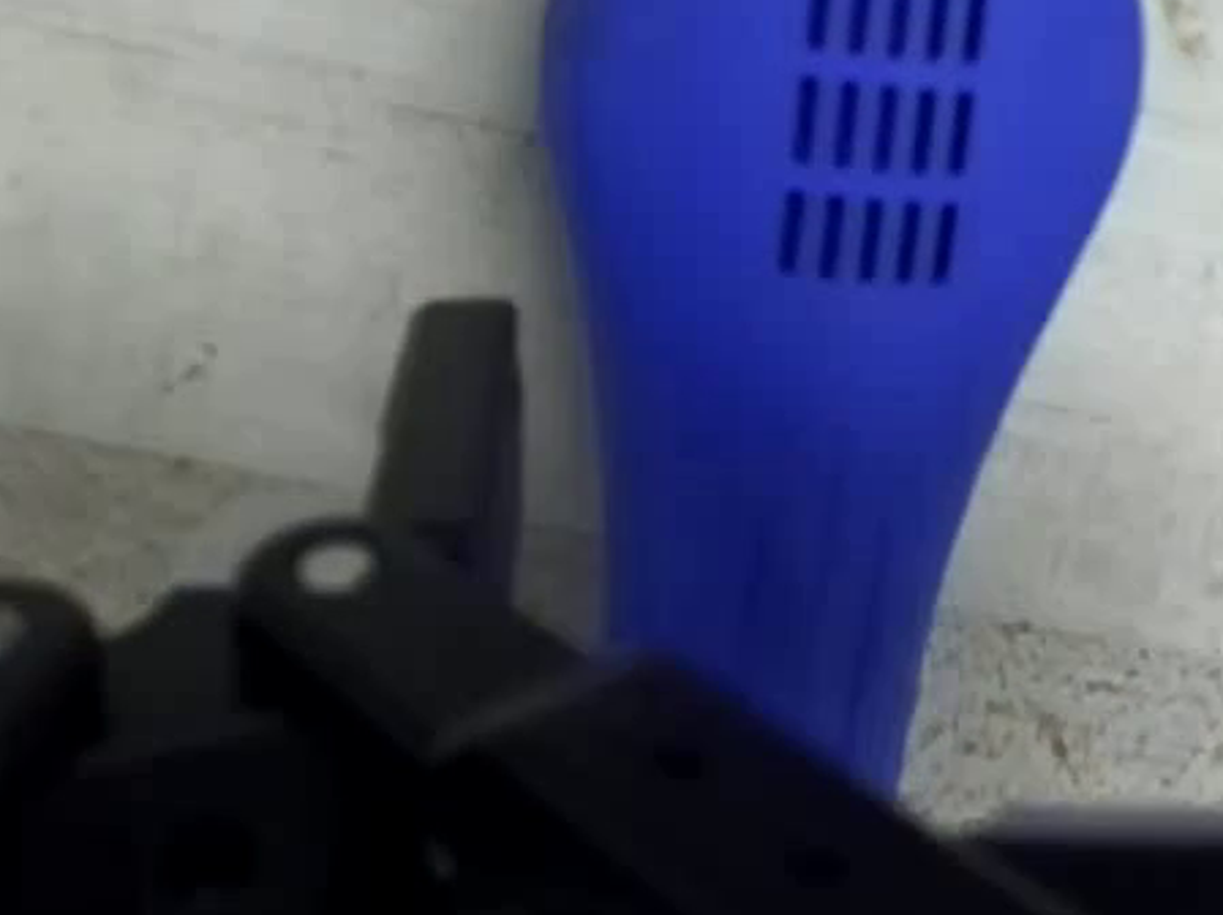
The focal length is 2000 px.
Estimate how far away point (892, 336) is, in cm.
17.6
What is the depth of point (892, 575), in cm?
18.6
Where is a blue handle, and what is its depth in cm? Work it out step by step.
Location: (840, 28)
Edge pixels: (543, 80), (1067, 272)
Size in pixels = √((1067 − 543)² + (272 − 80)²) = 558 px
Actual size ≈ 5.1 cm
Depth = focal length × actual size ÷ size in pixels = 2000 × 5.1 ÷ 558 = 18.3 cm
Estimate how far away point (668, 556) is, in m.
0.185
